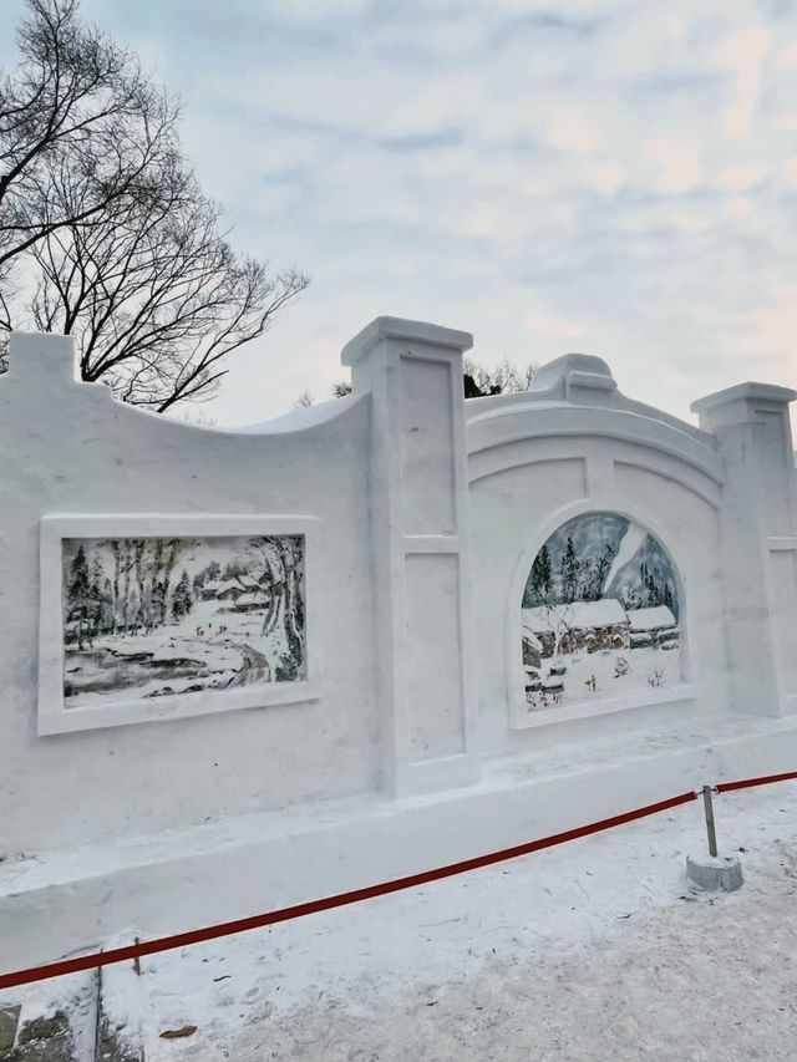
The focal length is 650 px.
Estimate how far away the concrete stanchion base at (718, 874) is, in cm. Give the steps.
Opposite edges: (685, 873), (743, 874)
Actual span ≈ 37.6 cm
Span in pixels = √((743 - 685)² + (874 - 873)²) = 58 px
Depth = focal length · actual span / span in pixels = 650 · 37.6 / 58 = 421.4 cm
